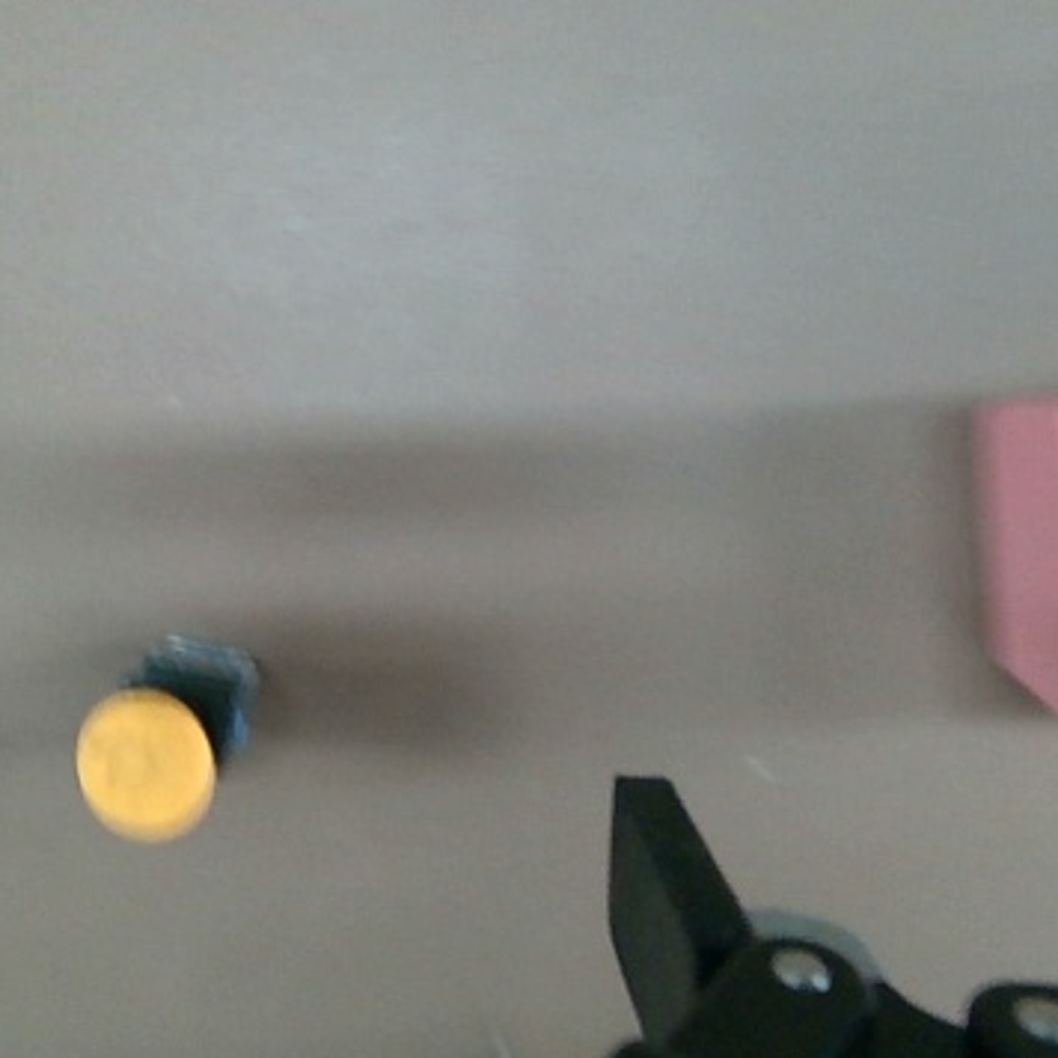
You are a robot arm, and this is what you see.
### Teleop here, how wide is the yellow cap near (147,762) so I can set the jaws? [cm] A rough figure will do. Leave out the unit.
4

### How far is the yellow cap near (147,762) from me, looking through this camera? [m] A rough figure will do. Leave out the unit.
0.32

